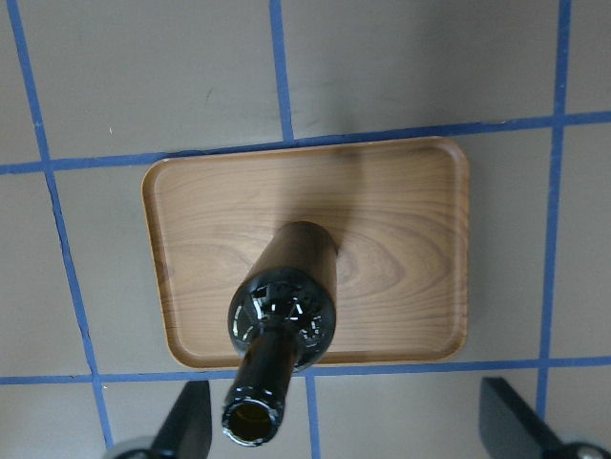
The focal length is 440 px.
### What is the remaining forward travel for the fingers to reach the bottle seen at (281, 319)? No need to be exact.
10cm

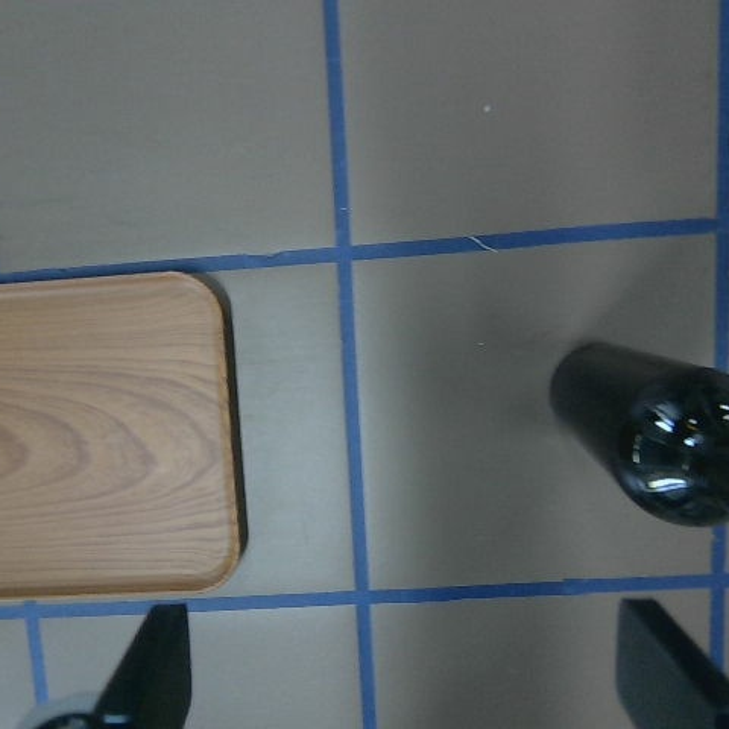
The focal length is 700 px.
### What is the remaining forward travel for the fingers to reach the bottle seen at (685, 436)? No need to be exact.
14cm

